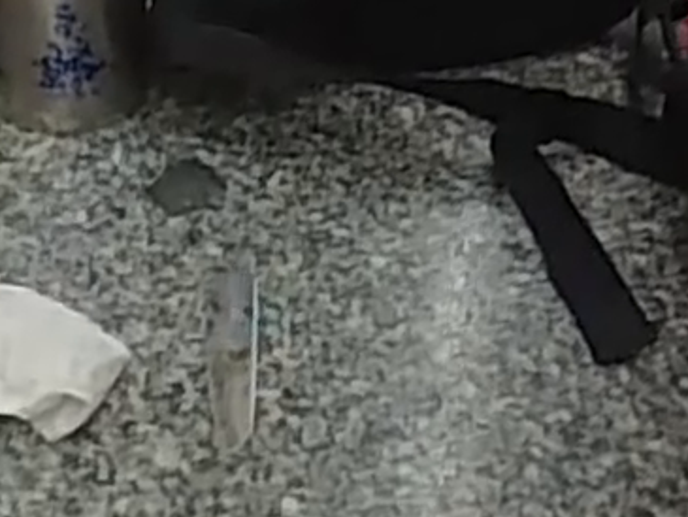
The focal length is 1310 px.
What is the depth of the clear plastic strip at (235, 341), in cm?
52.5
